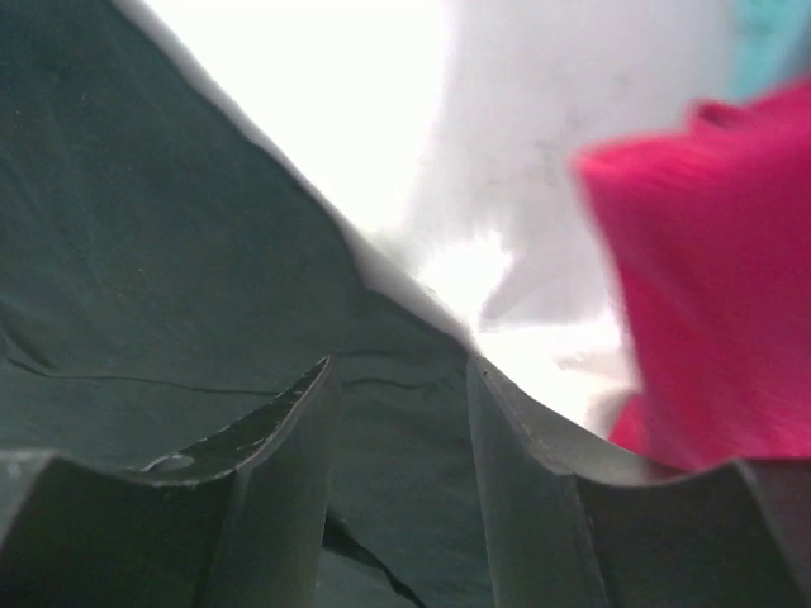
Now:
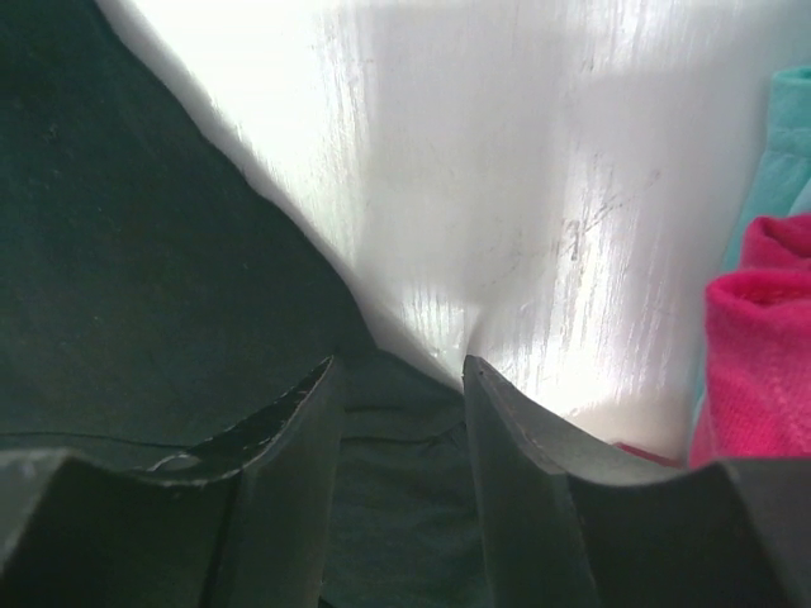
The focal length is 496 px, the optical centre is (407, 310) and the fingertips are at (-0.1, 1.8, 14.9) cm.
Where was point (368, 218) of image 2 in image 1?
[355, 160]
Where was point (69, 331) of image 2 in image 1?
[122, 283]
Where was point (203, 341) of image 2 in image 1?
[226, 288]
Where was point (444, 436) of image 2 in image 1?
[442, 382]
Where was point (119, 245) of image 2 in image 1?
[148, 200]
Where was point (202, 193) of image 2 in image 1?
[204, 146]
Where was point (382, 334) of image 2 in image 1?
[376, 276]
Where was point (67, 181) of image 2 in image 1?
[101, 144]
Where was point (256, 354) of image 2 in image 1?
[270, 300]
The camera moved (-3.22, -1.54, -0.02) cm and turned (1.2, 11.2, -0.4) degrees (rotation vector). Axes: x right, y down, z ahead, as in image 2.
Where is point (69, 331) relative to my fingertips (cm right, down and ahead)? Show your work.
Same point in image 1: (122, 283)
Lens distortion: small
Corrected for the turn = (122, 283) rotated by (-1.2, -11.2, 0.4) degrees = (-25, 288)
Parallax in x = -25 - 69 = -94 px
Pixels from centre = -25 - 407 = -432 px
Depth = (focal length * move right - pixels from centre * move ahead) / parallax = (496 * (-3.22) - (-432) * (-0.02)) / (-94) = (-1597.12 - 8.64) / (-94) = -1605.76 / (-94) = 17.1 cm
Right of the camera = (x - centre x) * depth / focal length = (69 - 407) * 17.1 / 496 = -11.7 cm
Down from the camera = (y - centre y) * depth / focal length = (331 - 310) * 17.1 / 496 = 0.7 cm
From the fingertips = (right, down, depth) - fingertips = (-11.7, 0.7, 17.1) - (-0.1, 1.8, 14.9) = (-11.6, -1.1, 2.2) cm
If I closed now, would that point be between the fingertips? no
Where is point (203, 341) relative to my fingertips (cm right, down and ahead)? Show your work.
Same point in image 1: (226, 288)
Lens distortion: small
Corrected for the turn = (226, 288) rotated by (-1.2, -11.2, 0.4) degrees = (106, 295)
Parallax in x = 106 - 203 = -97 px
Pixels from centre = 106 - 407 = -301 px
Depth = (focal length * move right - pixels from centre * move ahead) / parallax = (496 * (-3.22) - (-301) * (-0.02)) / (-97) = (-1597.12 - 6.02) / (-97) = -1603.14 / (-97) = 16.5 cm
Right of the camera = (x - centre x) * depth / focal length = (203 - 407) * 16.5 / 496 = -6.8 cm
Down from the camera = (y - centre y) * depth / focal length = (341 - 310) * 16.5 / 496 = 1.0 cm
From the fingertips = (right, down, depth) - fingertips = (-6.8, 1.0, 16.5) - (-0.1, 1.8, 14.9) = (-6.7, -0.8, 1.6) cm
If I closed now, would that point be between the fingertips? no
